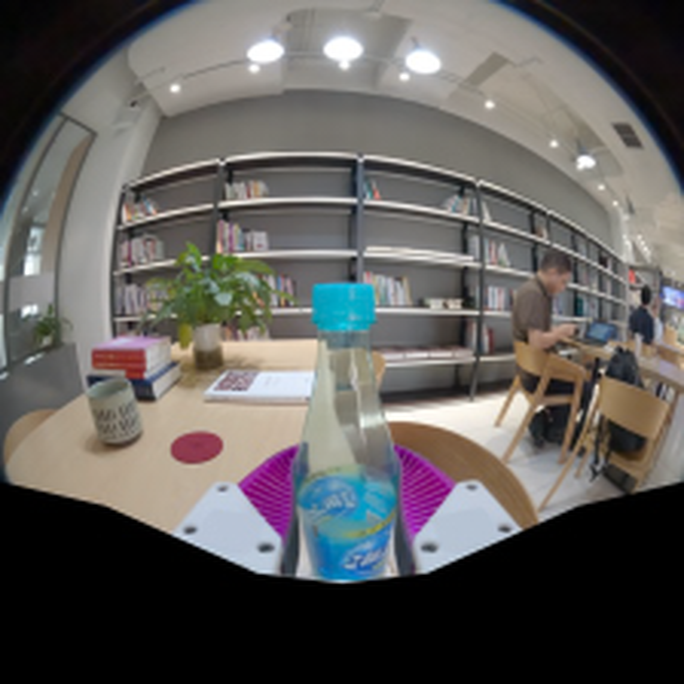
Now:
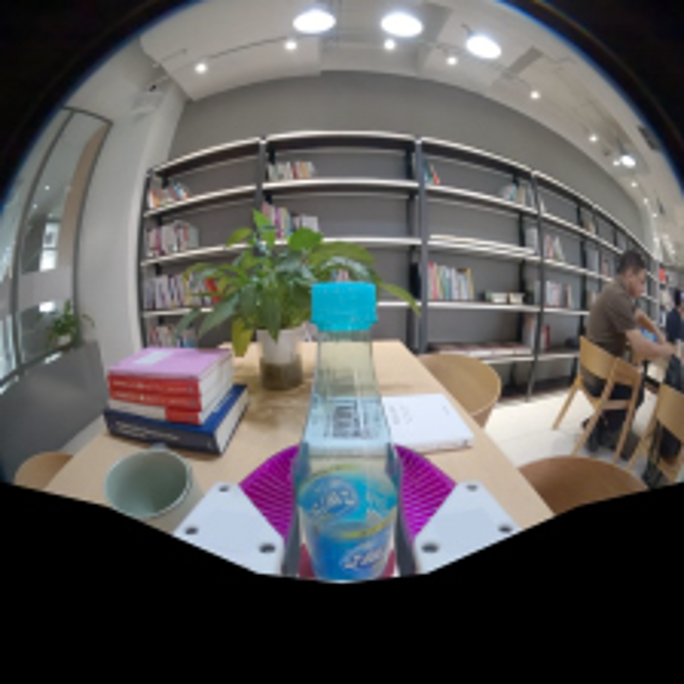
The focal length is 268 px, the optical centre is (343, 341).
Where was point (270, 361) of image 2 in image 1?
[199, 349]
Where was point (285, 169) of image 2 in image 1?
[240, 188]
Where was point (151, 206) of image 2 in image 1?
[124, 220]
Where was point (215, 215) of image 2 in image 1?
[178, 229]
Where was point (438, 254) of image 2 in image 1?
[375, 265]
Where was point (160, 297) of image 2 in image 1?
[129, 304]
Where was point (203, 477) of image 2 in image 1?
[142, 410]
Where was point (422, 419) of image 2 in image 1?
[286, 384]
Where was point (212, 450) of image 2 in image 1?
[149, 396]
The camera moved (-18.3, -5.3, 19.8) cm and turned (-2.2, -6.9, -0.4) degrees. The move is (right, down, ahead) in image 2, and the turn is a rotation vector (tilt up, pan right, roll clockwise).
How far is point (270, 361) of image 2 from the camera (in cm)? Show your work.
Same point in image 1: (199, 349)
Lens distortion: too large to triangulate
Depth ≈ 56.3 cm
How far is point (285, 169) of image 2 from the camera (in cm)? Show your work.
Same point in image 1: (240, 188)
Lens distortion: too large to triangulate
Depth ≈ 160.5 cm
